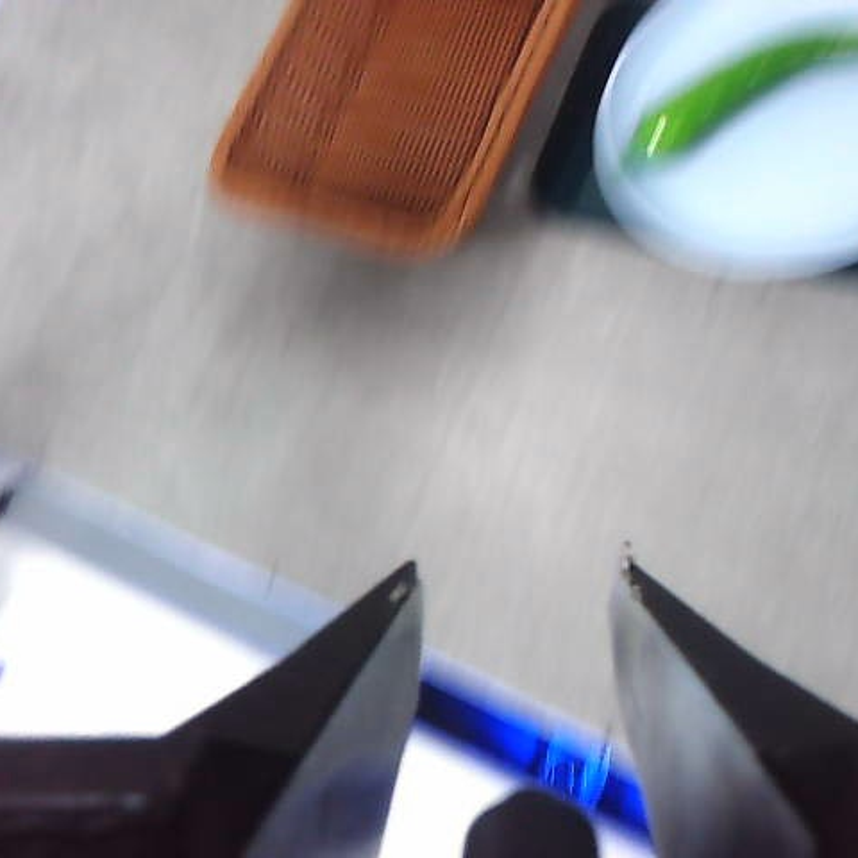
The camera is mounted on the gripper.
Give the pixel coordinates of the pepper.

x=773, y=74

